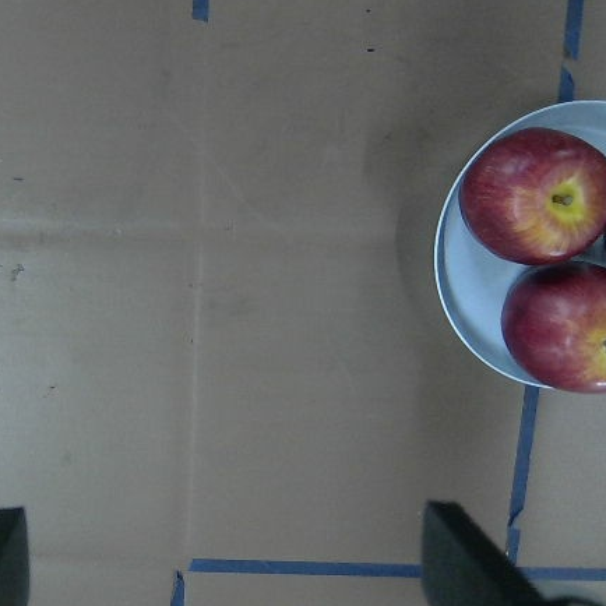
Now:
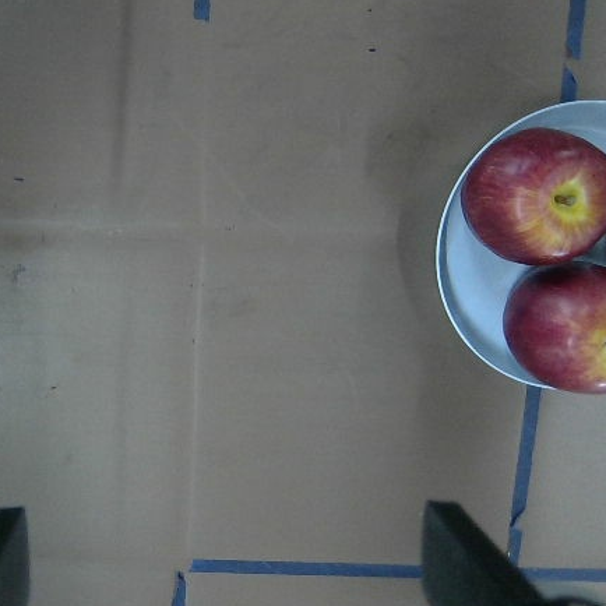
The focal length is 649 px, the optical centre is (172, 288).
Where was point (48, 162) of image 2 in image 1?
[47, 162]
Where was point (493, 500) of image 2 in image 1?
[492, 500]
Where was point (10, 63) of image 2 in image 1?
[9, 63]
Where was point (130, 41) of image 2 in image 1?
[129, 41]
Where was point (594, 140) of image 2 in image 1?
[591, 140]
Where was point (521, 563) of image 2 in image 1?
[519, 562]
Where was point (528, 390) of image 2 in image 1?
[526, 389]
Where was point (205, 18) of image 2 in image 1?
[204, 19]
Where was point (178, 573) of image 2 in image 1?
[176, 573]
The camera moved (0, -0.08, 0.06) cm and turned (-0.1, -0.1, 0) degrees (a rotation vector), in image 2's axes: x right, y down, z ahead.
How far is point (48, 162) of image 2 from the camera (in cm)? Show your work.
Match in image 1: (47, 162)
Lens distortion: small
Corrected for the turn = (47, 162) rotated by (0.1, 0.1, 0) degrees = (48, 161)
Disparity in y = 161 - 162 = -1 px, too small to triangulate
Depth by eye ≈ 42.0 cm
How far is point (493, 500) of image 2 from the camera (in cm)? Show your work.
Match in image 1: (492, 500)
Lens distortion: small
Corrected for the turn = (492, 500) rotated by (0.1, 0.1, 0) degrees = (493, 499)
Disparity in y = 499 - 500 = -1 px, too small to triangulate
Depth by eye ≈ 45.8 cm
